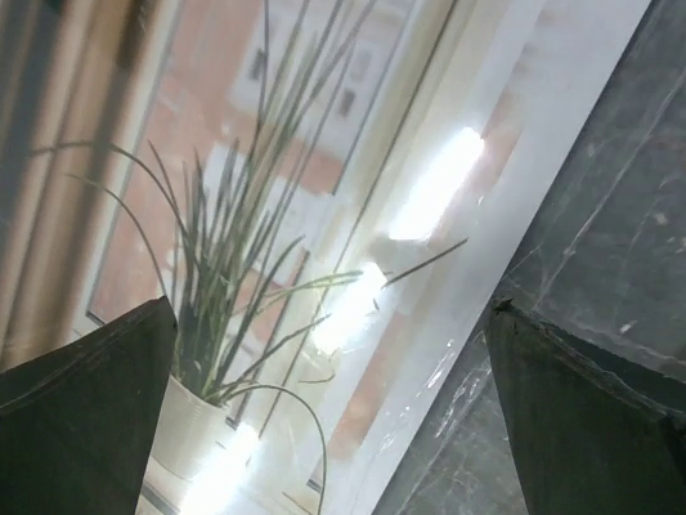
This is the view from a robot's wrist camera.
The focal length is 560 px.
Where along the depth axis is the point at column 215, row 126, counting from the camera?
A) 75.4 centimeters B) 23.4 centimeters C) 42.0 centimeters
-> B)
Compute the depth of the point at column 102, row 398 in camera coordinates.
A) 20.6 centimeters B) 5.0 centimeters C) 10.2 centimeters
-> C)
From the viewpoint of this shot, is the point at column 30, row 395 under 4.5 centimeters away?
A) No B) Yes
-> A)
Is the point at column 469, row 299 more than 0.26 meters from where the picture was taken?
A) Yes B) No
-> B)
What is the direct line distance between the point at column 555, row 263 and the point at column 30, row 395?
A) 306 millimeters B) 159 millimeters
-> B)
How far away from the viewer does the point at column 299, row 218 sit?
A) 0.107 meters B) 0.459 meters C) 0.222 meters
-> C)
